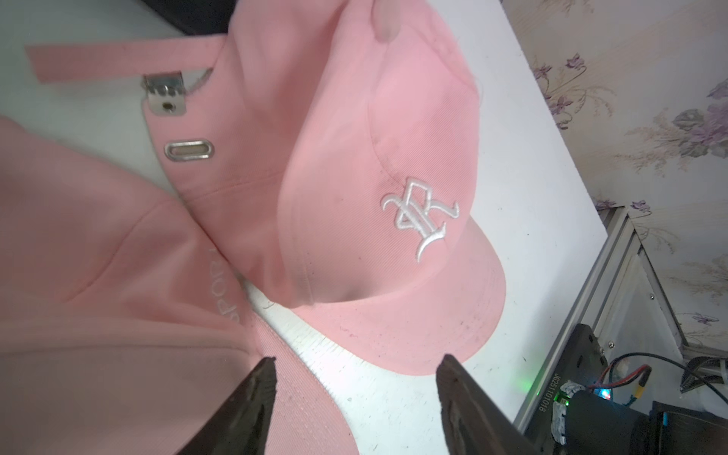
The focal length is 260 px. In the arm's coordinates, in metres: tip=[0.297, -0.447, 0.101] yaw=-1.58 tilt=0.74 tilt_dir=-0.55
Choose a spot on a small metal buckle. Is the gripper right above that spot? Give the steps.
Small metal buckle: pixel (188, 150)
Going straight down, the gripper lands at: (305, 323)
Error right in the picture ≈ -0.075 m
Error up in the picture ≈ 0.099 m
Picture right, in the arm's axes = (cos(yaw), sin(yaw)) = (cos(-1.58), sin(-1.58)) = (-0.009, -1.000)
Picture up, in the arm's axes = (-sin(yaw), cos(yaw)) = (1.000, -0.009)
Move = error right × picture right + error up × picture up = -0.075 × (-0.009, -1.000) + 0.099 × (1.000, -0.009) = (0.100, 0.074) m
New position = tip + move = (0.297, -0.447) + (0.100, 0.074) = (0.397, -0.373) m
Distance to move = √(0.100² + 0.074²) = 0.124 m
Lined up (within 0.02 m)? 0.124 ≥ 0.02, so no
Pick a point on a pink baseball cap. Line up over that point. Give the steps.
Pink baseball cap: pixel (330, 195)
Going straight down, the gripper lands at: (305, 323)
Error right in the picture ≈ -0.009 m (as if seen from straight overhead; perspective puts the point's pixel right of the landing spot)
Error up in the picture ≈ 0.065 m
Picture right, in the arm's axes = (cos(yaw), sin(yaw)) = (cos(-1.58), sin(-1.58)) = (-0.009, -1.000)
Picture up, in the arm's axes = (-sin(yaw), cos(yaw)) = (1.000, -0.009)
Move = error right × picture right + error up × picture up = -0.009 × (-0.009, -1.000) + 0.065 × (1.000, -0.009) = (0.065, 0.008) m
New position = tip + move = (0.297, -0.447) + (0.065, 0.008) = (0.362, -0.439) m
Distance to move = √(0.065² + 0.008²) = 0.065 m
Lined up before moving (within 0.02 m)? 0.065 ≥ 0.02, so no
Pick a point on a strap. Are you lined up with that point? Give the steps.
Strap: pixel (112, 60)
Going straight down, the gripper lands at: (305, 323)
Error right in the picture ≈ -0.113 m
Error up in the picture ≈ 0.141 m
Picture right, in the arm's axes = (cos(yaw), sin(yaw)) = (cos(-1.58), sin(-1.58)) = (-0.009, -1.000)
Picture up, in the arm's axes = (-sin(yaw), cos(yaw)) = (1.000, -0.009)
Move = error right × picture right + error up × picture up = -0.113 × (-0.009, -1.000) + 0.141 × (1.000, -0.009) = (0.142, 0.112) m
New position = tip + move = (0.297, -0.447) + (0.142, 0.112) = (0.439, -0.335) m
Distance to move = √(0.142² + 0.112²) = 0.181 m
Lined up (within 0.02 m)? 0.181 ≥ 0.02, so no
